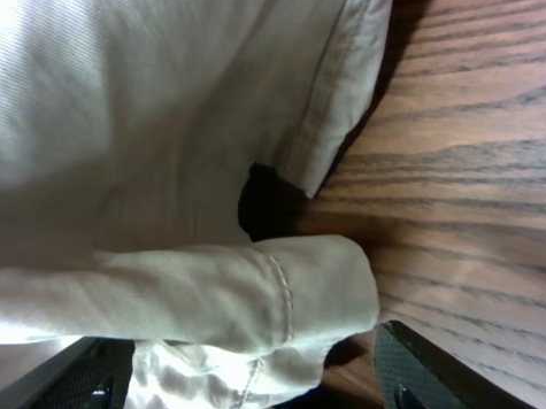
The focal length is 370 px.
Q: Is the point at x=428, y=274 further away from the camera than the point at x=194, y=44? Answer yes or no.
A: Yes.
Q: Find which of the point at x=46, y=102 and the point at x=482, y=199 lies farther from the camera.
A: My answer is the point at x=482, y=199.
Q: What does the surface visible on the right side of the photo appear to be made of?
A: Wood, or a wood-look material
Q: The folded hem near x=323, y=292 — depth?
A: It's about 0.117 m away.
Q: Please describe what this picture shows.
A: A close-up view shows a pale beige, stitched piece of cloth lying partly folded on a brown wood-grain surface, with dark gripper fingers at the bottom edge.
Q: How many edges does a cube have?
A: Twelve
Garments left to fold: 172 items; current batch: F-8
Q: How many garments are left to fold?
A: 172 items
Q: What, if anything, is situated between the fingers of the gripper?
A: A fold of pale fabric
